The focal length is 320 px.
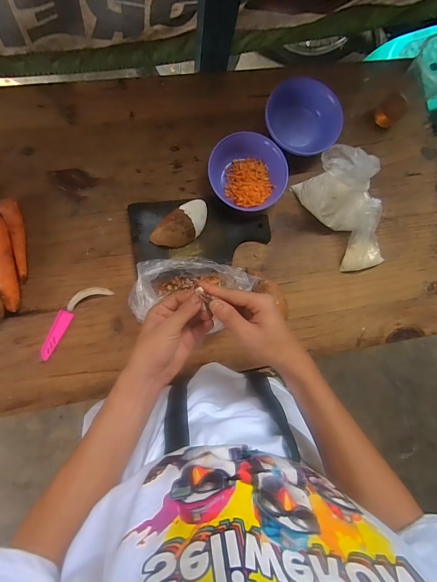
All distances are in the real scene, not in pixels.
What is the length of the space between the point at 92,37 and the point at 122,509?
984 mm

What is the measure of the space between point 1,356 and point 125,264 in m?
0.269

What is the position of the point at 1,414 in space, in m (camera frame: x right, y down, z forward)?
(-0.380, 0.218, 0.558)

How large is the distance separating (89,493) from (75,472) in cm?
2.5

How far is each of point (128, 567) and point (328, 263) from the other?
0.593 metres

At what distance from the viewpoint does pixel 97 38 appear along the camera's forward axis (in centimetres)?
78.3

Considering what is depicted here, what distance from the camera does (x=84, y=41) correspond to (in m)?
0.790

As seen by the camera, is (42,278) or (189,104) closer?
(42,278)

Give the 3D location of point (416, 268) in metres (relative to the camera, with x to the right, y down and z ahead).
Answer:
(0.442, -0.050, 0.708)

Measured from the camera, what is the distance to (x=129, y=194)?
2.021 ft

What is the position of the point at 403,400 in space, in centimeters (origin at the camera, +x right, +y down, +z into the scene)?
(99.5, 58.9, 170.8)

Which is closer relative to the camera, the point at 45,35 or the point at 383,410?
the point at 45,35

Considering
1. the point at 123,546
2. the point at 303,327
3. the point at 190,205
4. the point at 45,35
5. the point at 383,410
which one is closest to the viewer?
the point at 123,546

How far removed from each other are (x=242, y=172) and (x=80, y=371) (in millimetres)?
491

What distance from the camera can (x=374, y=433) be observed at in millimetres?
1609

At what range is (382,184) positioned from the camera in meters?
0.709

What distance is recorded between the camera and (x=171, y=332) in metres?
0.373

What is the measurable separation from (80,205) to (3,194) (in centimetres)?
13.4

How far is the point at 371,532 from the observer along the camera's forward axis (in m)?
0.250

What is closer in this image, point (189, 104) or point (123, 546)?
point (123, 546)

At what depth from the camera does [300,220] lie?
0.660 m

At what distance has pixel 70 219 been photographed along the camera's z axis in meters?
0.597

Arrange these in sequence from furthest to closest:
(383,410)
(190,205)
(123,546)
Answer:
1. (383,410)
2. (190,205)
3. (123,546)
